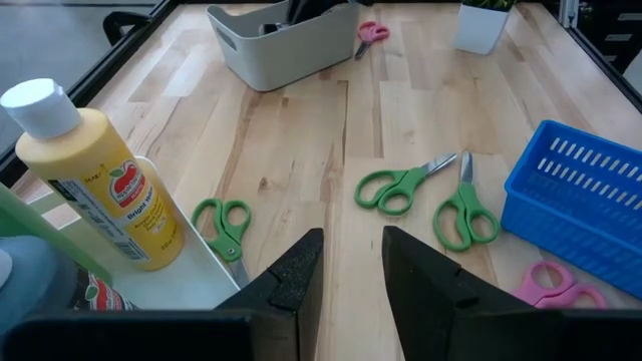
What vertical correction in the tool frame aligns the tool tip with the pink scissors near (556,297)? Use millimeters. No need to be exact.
114 millimetres down
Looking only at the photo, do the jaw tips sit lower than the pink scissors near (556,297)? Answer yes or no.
no
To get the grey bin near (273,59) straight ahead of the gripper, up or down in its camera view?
up
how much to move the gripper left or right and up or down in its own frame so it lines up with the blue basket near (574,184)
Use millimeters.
235 millimetres to the right, 53 millimetres down
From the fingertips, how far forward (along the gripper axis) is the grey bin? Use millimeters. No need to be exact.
346 millimetres
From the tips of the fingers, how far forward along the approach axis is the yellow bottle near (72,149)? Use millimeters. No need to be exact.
77 millimetres
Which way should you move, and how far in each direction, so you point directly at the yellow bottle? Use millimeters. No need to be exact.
150 millimetres to the left, 12 millimetres up
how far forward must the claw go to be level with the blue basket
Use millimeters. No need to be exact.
201 millimetres
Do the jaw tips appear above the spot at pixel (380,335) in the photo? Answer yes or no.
yes
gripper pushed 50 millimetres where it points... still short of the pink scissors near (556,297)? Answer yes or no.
yes
